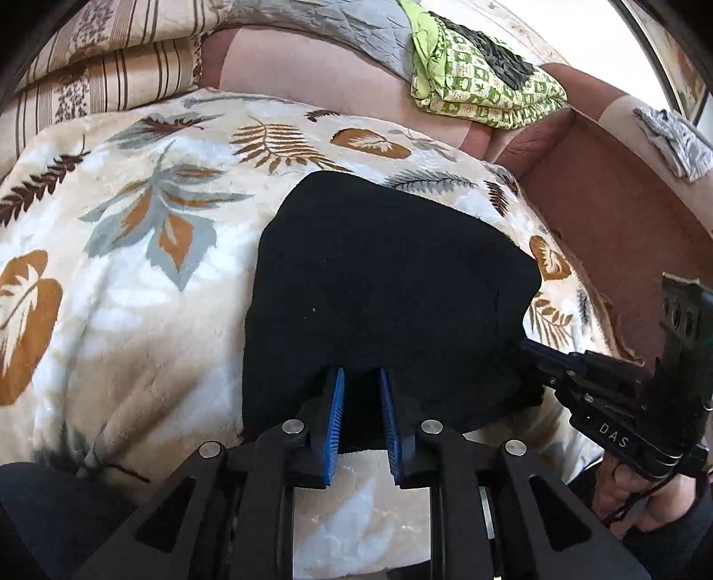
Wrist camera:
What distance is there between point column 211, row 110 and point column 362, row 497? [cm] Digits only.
49.3
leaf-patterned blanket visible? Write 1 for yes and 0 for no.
1
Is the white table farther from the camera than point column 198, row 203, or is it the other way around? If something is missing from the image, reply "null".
null
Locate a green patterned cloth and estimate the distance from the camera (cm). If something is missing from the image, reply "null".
column 481, row 84, 42.4cm
